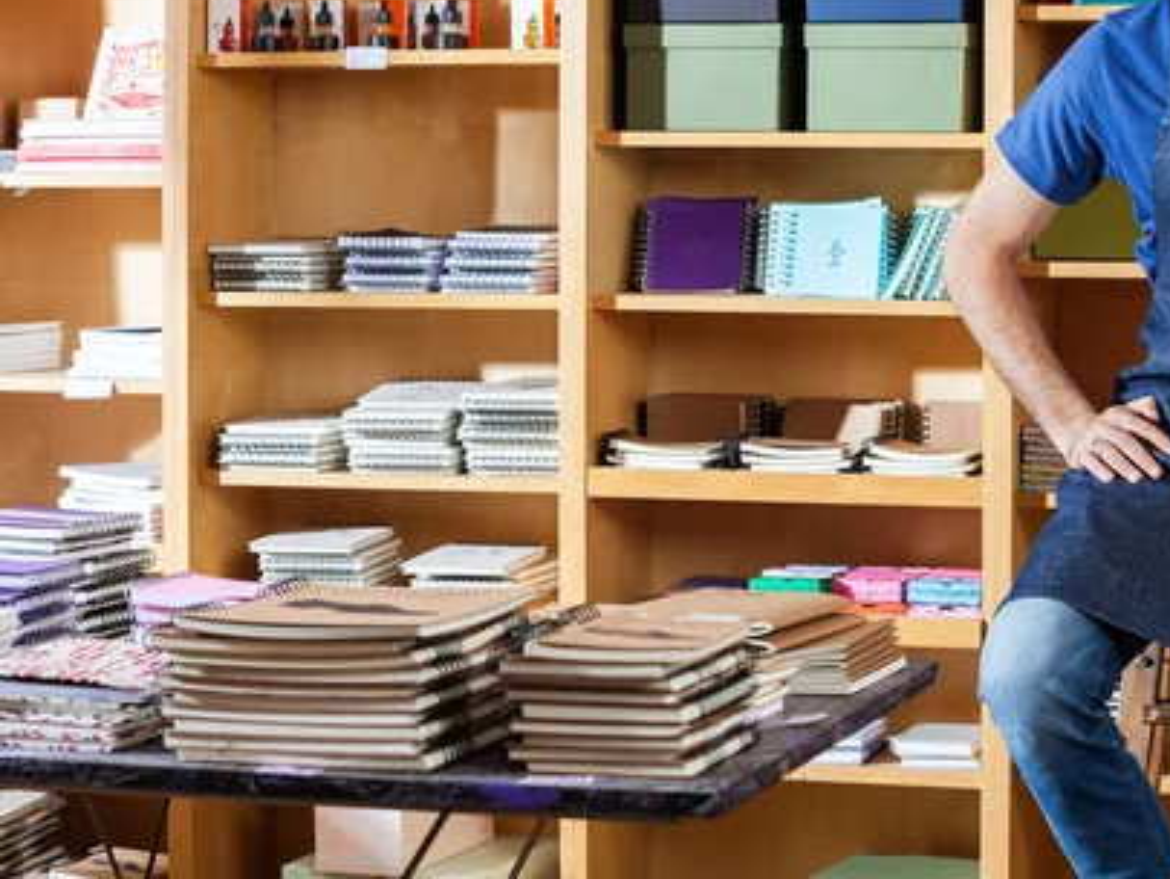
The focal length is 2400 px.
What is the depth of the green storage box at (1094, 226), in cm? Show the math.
Edge pixels: (1038, 239), (1139, 238)
Physical size ≈ 18.4 cm
Size in the image = √((1139 - 1038)² + (239 - 238)²) = 101 px
Distance from the camera = focal length × physical size / size in the image = 2400 × 18.4 / 101 = 437.2 cm
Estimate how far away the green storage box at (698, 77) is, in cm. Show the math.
Edge pixels: (621, 77), (795, 77)
Physical size ≈ 32.2 cm
Size in the image = 795 - 621 = 174 px
Distance from the camera = focal length × physical size / size in the image = 2400 × 32.2 / 174 = 444.1 cm
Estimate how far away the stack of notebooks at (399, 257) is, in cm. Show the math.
Edge pixels: (340, 252), (449, 252)
Physical size ≈ 21.1 cm
Size in the image = 449 - 340 = 109 px
Distance from the camera = focal length × physical size / size in the image = 2400 × 21.1 / 109 = 464.6 cm
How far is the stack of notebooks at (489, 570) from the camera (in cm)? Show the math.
Edge pixels: (401, 567), (558, 572)
Physical size ≈ 30.1 cm
Size in the image = √((558 - 401)² + (572 - 567)²) = 157 px
Distance from the camera = focal length × physical size / size in the image = 2400 × 30.1 / 157 = 460.1 cm
